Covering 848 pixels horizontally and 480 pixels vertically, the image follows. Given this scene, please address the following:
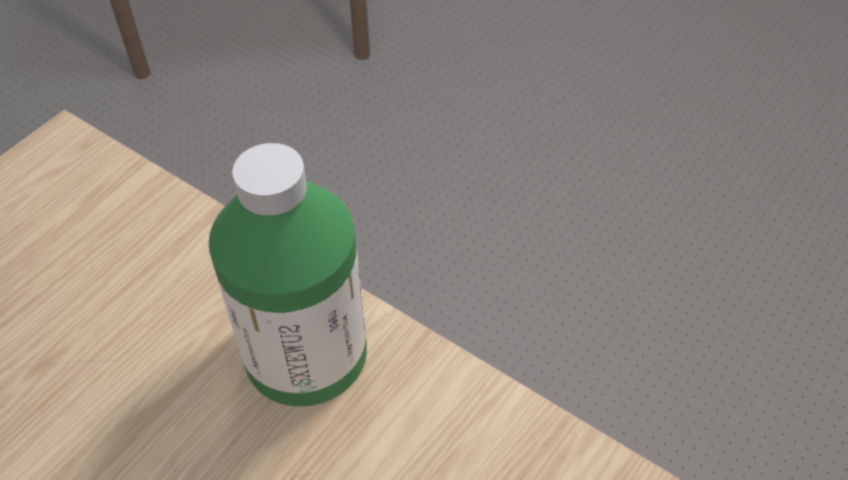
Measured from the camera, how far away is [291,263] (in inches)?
16.07

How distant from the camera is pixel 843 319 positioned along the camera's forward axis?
1282mm

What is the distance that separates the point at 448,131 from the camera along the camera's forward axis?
59.70 inches

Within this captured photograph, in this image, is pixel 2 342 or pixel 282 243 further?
pixel 2 342

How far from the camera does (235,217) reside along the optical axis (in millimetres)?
411

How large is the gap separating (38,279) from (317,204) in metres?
0.22

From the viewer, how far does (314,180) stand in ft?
4.76

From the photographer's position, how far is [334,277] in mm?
421

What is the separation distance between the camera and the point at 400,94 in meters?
1.57

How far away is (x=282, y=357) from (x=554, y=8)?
4.534ft

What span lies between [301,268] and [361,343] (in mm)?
91

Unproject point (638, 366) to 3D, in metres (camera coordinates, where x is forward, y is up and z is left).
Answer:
(1.239, -0.168, -0.285)

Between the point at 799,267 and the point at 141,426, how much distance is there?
1.10 meters

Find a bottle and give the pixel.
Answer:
(290, 280)

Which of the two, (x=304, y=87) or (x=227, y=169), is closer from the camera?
(x=227, y=169)

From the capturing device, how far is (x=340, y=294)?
1.425 feet

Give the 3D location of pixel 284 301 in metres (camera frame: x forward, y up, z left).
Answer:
(0.416, -0.027, 0.062)

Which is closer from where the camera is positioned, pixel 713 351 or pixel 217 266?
pixel 217 266
